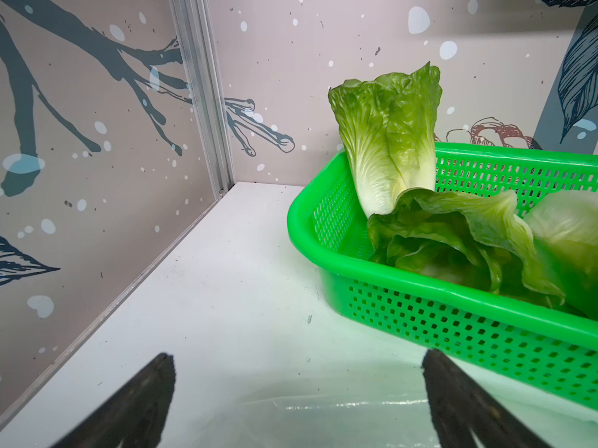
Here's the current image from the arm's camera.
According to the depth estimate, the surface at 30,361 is 254 millimetres from the camera.
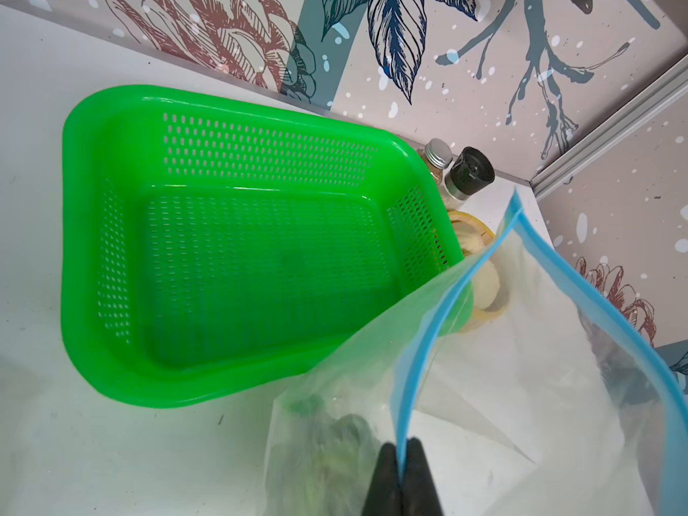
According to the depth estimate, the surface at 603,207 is 691 millimetres from the camera.
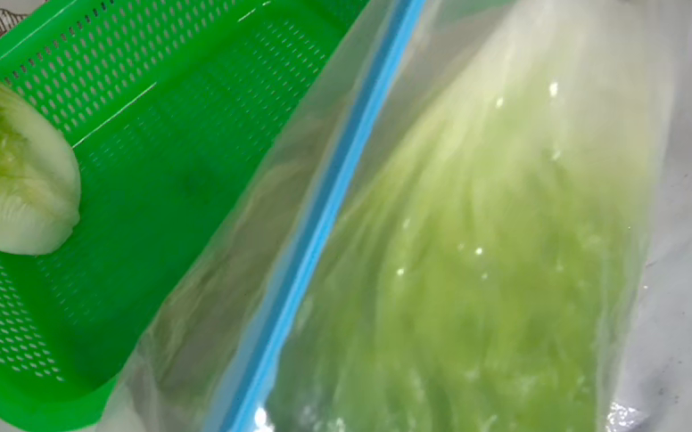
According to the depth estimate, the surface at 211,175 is 456 millimetres from the camera.
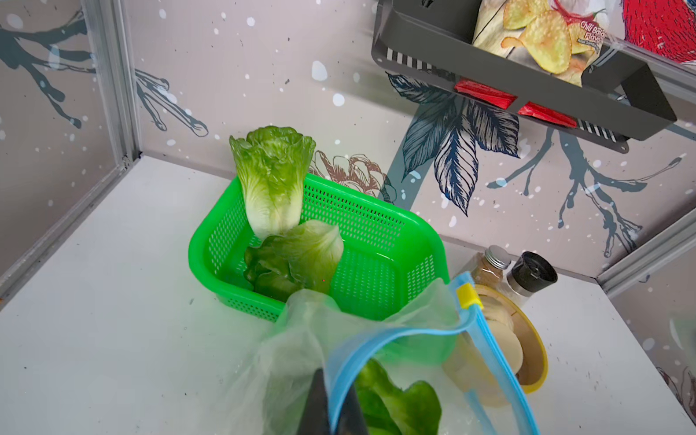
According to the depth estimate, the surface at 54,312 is 349 millimetres from the camera.
